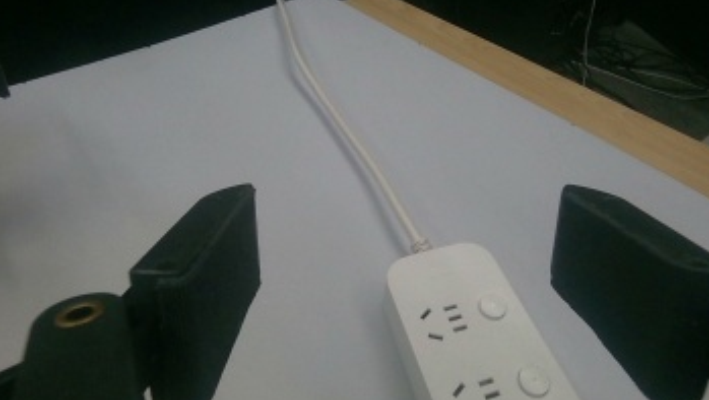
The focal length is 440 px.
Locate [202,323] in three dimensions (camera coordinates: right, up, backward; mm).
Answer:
(-23, -19, -69)

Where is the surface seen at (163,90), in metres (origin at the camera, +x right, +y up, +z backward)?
(-0.193, 0.111, -0.442)

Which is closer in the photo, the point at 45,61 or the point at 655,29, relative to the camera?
the point at 45,61

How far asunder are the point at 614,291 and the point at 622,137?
38.2 centimetres

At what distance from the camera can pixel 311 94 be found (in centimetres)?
43.6

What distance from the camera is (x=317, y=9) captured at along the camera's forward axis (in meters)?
0.570

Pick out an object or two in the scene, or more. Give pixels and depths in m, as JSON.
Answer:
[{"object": "power strip", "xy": [480, 348], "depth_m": 0.227}]

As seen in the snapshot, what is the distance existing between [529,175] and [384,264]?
0.149 m

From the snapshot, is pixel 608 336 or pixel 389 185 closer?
pixel 608 336

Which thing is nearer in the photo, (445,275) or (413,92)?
(445,275)

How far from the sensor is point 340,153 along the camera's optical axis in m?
0.375

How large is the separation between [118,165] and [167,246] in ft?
1.113

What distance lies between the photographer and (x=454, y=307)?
243 mm

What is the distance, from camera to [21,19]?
0.468 metres

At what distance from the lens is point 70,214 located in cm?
33.0

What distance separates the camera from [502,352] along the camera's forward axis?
8.89 inches

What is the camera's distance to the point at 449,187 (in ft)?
1.141

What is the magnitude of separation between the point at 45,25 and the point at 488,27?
5.025 ft
